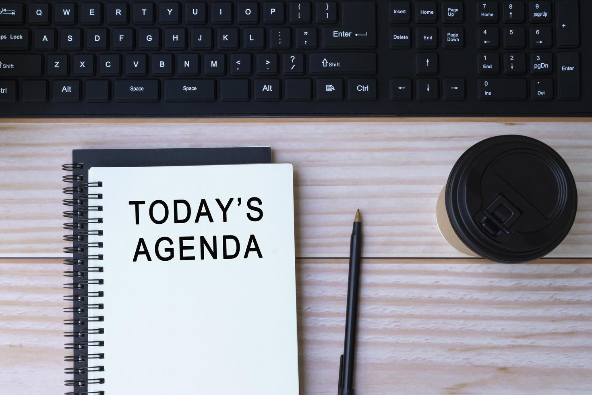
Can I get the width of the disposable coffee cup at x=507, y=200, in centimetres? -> To fit around the disposable coffee cup at x=507, y=200, the fingers should spread 8.5 cm.
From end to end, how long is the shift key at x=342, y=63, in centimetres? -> Along its longest axis, the shift key at x=342, y=63 measures 5.0 cm.
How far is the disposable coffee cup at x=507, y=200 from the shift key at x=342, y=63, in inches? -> From the disposable coffee cup at x=507, y=200 to the shift key at x=342, y=63 it is 6.1 in.
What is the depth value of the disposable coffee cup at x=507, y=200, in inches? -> The distance from the camera to the disposable coffee cup at x=507, y=200 is 15.6 in.
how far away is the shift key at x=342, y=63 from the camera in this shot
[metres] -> In camera coordinates, the shift key at x=342, y=63 has a depth of 0.441 m.
